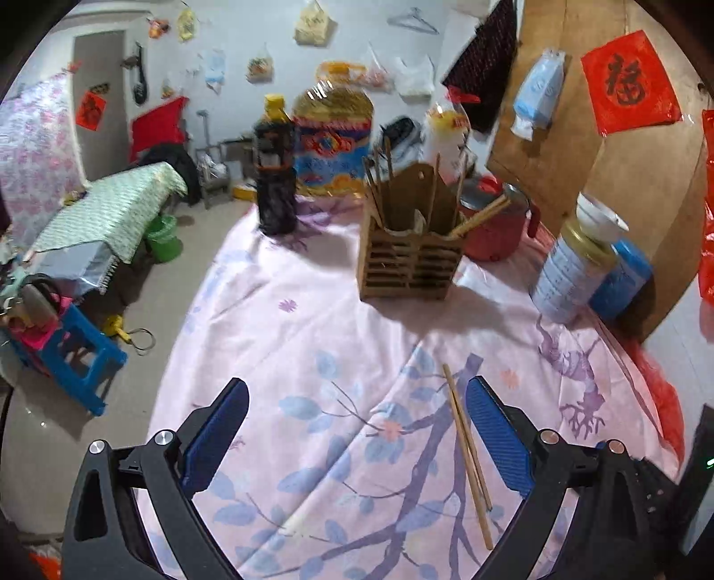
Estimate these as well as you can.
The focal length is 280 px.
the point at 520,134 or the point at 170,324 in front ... the point at 520,134
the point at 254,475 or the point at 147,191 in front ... the point at 254,475
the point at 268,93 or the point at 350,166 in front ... the point at 350,166
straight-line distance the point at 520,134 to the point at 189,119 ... 2745 millimeters
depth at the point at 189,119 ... 1830 millimeters
